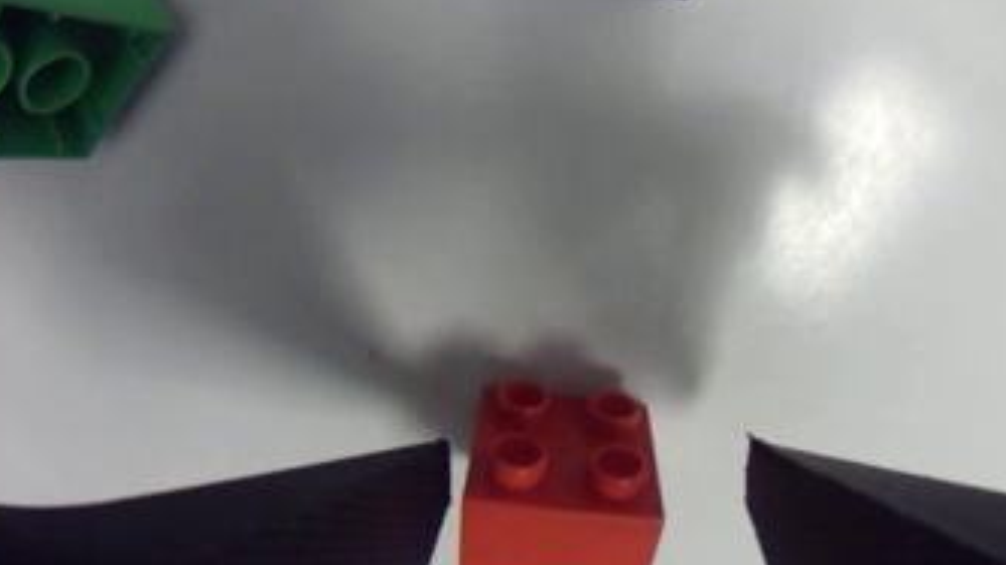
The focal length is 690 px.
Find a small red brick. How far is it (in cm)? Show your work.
Location: (566, 487)
Endpoints: (466, 479), (659, 496)
Size in the image = √((659 − 466)² + (496 − 479)²) = 194 px
True size ≈ 3.0 cm
Depth = focal length × true size / size in the image = 690 × 3.0 / 194 = 10.7 cm
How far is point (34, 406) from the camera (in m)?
0.126
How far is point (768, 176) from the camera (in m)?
0.111
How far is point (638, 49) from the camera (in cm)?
10.1
